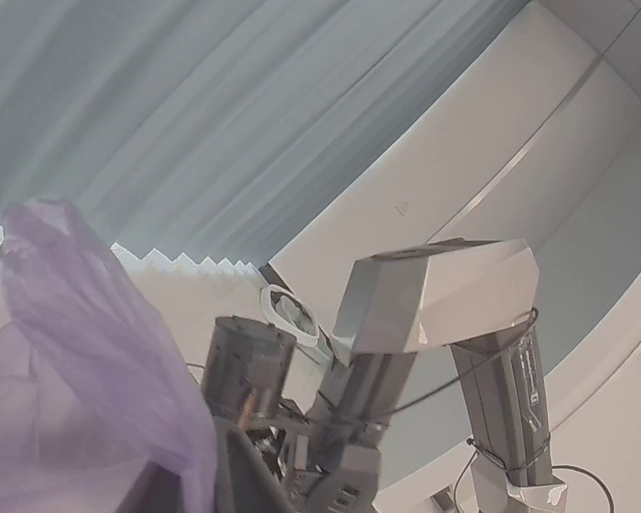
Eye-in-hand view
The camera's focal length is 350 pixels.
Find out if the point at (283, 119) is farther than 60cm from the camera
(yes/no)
yes
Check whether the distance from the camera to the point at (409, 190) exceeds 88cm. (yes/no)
yes
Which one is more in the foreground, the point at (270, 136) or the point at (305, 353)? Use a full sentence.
Measured from the camera, the closer of the point at (270, 136) and the point at (305, 353) is the point at (270, 136).
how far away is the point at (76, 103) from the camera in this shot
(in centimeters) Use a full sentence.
From the look of it, the point at (76, 103) is 42.2cm from the camera.
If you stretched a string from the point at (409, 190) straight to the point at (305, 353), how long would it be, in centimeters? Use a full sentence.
From the point at (409, 190) to the point at (305, 353) it is 106.5cm.
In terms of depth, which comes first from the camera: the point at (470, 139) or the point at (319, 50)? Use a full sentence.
The point at (470, 139) and the point at (319, 50) differ in depth, and the closer of them is the point at (319, 50).
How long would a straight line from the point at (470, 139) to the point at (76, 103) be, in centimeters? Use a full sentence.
Measured point to point, the point at (470, 139) and the point at (76, 103) are 205.0cm apart.
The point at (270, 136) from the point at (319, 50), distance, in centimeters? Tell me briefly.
The point at (270, 136) and the point at (319, 50) are 28.3cm apart.
